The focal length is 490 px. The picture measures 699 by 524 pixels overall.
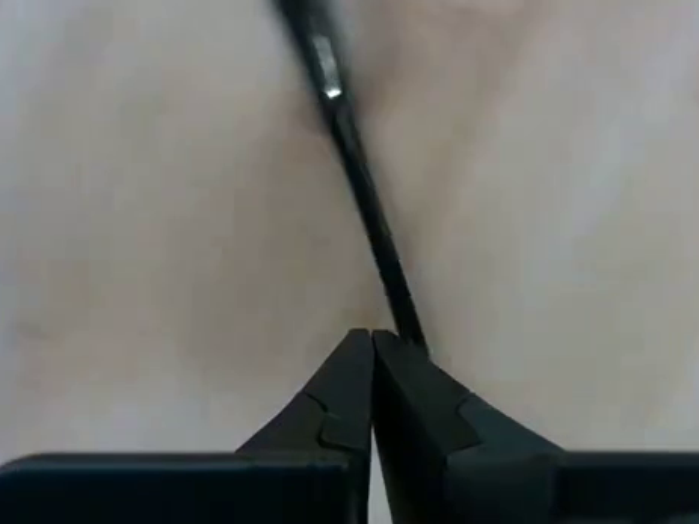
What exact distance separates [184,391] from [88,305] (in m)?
0.024

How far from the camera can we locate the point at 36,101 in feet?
0.254

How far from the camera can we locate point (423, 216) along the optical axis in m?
0.096

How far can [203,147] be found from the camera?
0.084 metres

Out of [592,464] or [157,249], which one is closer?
[592,464]

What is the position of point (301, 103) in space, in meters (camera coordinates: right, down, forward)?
(-0.009, -0.028, 0.087)

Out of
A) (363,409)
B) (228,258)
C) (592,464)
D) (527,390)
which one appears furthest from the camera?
(527,390)

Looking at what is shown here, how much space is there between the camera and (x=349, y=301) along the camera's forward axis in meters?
0.096

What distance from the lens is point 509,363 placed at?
107 millimetres

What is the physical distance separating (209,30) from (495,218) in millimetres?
63

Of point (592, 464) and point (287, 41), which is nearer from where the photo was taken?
point (592, 464)

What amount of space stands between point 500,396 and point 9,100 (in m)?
0.109

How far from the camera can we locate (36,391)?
0.282 ft

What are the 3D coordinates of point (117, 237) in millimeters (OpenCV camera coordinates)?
(-41, -4, 84)

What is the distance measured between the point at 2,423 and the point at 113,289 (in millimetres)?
33

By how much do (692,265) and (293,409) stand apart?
0.099 metres

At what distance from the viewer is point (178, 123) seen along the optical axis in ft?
0.272

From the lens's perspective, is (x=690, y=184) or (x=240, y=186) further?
(x=690, y=184)

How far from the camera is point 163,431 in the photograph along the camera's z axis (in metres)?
0.094

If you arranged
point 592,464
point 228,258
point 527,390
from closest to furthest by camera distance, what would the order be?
1. point 592,464
2. point 228,258
3. point 527,390

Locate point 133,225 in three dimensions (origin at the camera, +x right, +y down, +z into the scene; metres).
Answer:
(-0.038, -0.006, 0.084)

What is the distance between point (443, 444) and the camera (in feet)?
0.199
